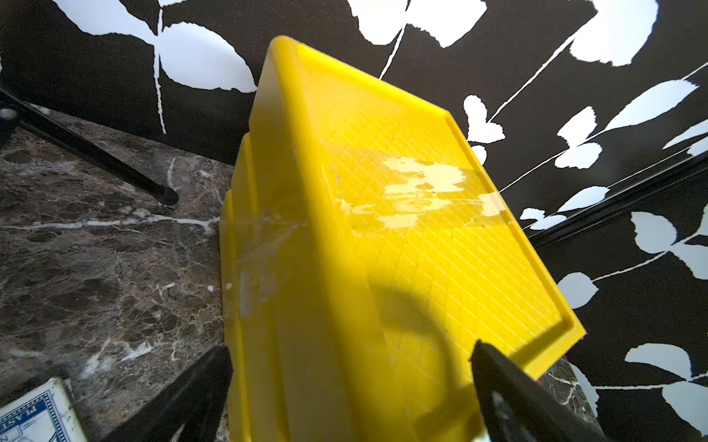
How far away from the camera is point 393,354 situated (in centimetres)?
10.2

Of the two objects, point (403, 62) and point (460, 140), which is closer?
point (460, 140)

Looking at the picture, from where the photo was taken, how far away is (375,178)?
0.143 metres

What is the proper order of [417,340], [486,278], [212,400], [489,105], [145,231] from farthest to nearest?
[489,105]
[145,231]
[486,278]
[417,340]
[212,400]

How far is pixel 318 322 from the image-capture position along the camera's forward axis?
0.324 feet

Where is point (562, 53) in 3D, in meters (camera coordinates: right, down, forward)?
(0.274, -0.193, 0.316)

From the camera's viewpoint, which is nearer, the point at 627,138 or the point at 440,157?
the point at 440,157

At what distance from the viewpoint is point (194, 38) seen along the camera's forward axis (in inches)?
10.61

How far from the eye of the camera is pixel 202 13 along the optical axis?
254mm

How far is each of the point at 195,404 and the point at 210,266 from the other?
23.1cm

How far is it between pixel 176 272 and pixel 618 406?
87.2cm

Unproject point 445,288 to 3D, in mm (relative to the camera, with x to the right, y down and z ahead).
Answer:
(52, 36, 131)

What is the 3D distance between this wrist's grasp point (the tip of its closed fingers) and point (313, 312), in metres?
0.020

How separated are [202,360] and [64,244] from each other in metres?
0.255

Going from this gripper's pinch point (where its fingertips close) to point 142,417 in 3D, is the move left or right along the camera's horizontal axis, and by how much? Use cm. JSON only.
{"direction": "left", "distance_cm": 5.2}

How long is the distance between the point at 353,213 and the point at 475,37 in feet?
0.988

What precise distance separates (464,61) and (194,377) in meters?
0.385

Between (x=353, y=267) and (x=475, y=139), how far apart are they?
40.8cm

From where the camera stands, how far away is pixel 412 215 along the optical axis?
0.476 feet

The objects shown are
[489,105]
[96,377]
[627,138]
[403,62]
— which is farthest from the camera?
[627,138]

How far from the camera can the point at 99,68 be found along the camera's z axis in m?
0.281

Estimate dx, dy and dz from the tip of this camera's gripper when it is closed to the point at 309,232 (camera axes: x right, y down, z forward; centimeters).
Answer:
(-1.6, -4.3, 1.2)

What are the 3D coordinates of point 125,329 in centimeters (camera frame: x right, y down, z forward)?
(-19.6, 9.5, 21.8)

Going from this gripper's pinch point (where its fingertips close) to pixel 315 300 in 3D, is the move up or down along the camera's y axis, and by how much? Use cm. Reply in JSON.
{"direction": "up", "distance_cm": 1.8}

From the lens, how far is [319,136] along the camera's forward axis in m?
0.125

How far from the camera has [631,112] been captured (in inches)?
15.69

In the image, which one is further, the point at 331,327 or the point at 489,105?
the point at 489,105
